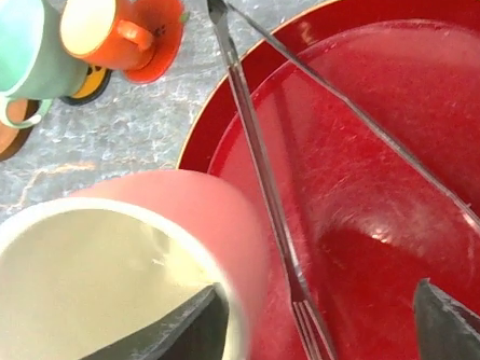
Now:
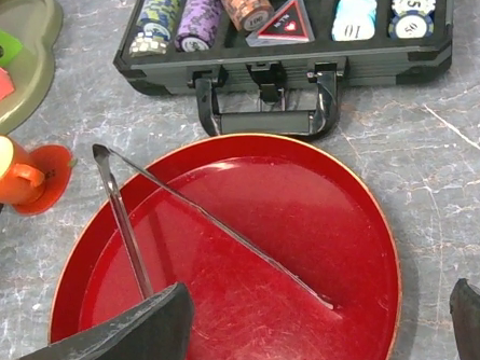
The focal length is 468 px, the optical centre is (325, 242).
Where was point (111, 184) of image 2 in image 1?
[230, 53]
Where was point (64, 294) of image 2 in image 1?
hidden
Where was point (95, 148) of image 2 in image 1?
[210, 0]
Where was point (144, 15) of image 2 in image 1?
out of view
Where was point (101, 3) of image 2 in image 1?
out of view
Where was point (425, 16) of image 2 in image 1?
out of view
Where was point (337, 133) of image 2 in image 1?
out of view
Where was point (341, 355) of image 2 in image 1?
out of view
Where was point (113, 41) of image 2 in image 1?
out of view
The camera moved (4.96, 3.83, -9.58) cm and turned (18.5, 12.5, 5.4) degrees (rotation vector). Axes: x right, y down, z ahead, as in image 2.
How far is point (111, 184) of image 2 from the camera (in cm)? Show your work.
In image 1: (230, 53)
Lens distortion: small
Corrected for the turn = (230, 53) rotated by (-18.5, -12.5, -5.4) degrees = (117, 221)
Shift in y = 221 - 184 = 37 px
Pixels from centre = 221 - 242 = -21 px
Depth = (focal length * move down - pixels from centre * move ahead) / shift = (468 * 3.83 - (-21) * (-9.58)) / 37 = (1792.44 - 201.18) / 37 = 1591.26 / 37 = 43.0 cm
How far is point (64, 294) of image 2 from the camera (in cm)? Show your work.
In image 1: hidden, so can't triangulate
Estimated depth ≈ 41.0 cm
